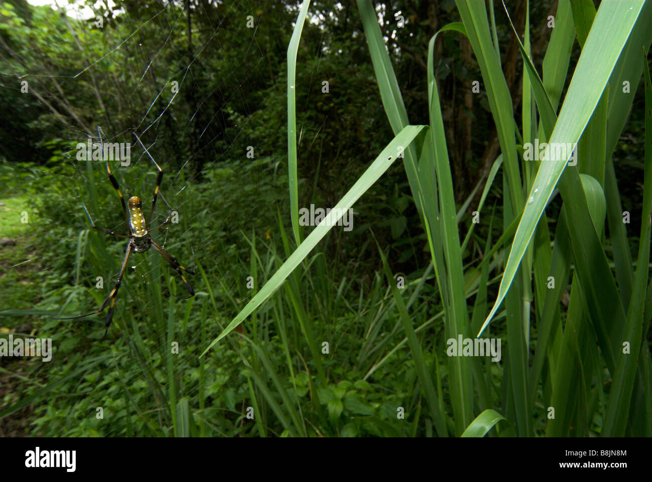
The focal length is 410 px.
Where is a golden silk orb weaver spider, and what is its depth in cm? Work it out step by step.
Pixel: (137, 236)
Edge pixels: (106, 334), (135, 132)
Apparent span = √((135 − 106)² + (334 − 132)²) = 204 px
True span ≈ 10.5 cm
Distance from the camera = focal length × true span / apparent span = 410 × 10.5 / 204 = 21.1 cm
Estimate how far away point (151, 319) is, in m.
0.237
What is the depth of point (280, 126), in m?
0.303
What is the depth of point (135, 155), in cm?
21.4
